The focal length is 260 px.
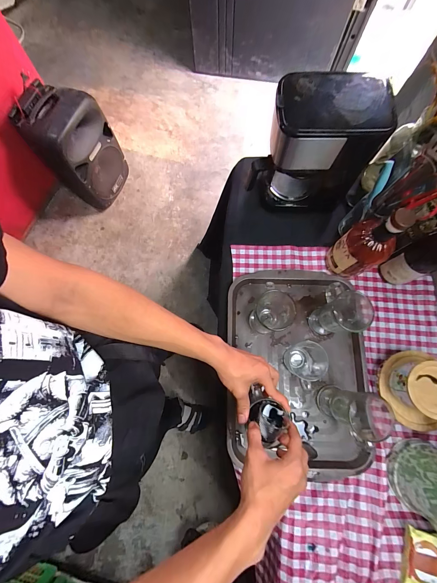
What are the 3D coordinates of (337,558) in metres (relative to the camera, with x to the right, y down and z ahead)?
(0.210, 0.473, 0.452)

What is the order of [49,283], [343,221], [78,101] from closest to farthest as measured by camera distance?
[49,283]
[343,221]
[78,101]

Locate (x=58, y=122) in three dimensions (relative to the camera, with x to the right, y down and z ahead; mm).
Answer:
(-590, -622, 941)

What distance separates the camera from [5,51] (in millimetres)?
823

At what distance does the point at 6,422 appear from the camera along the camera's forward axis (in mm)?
221

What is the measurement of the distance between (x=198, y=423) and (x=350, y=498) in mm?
728

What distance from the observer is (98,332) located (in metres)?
0.314

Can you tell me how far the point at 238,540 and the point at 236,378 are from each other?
181 millimetres

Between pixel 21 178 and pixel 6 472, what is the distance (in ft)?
4.219

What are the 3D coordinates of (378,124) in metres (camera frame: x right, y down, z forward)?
(0.268, -0.280, 0.428)

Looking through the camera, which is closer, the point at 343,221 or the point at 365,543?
the point at 365,543

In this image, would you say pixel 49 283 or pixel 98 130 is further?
pixel 98 130

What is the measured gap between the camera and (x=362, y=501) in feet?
1.598

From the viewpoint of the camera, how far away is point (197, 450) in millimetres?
1134

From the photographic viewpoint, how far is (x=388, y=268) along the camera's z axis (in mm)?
591

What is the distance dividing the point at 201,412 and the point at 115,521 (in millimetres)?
837

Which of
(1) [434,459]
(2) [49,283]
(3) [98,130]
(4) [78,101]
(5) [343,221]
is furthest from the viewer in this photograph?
(3) [98,130]

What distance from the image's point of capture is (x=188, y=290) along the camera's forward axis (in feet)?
4.340

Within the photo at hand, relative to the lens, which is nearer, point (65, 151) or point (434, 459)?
point (434, 459)

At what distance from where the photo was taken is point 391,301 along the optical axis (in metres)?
0.603

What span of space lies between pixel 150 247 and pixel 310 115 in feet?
3.459

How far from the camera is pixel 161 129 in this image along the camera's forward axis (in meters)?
1.485

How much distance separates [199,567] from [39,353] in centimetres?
27.0
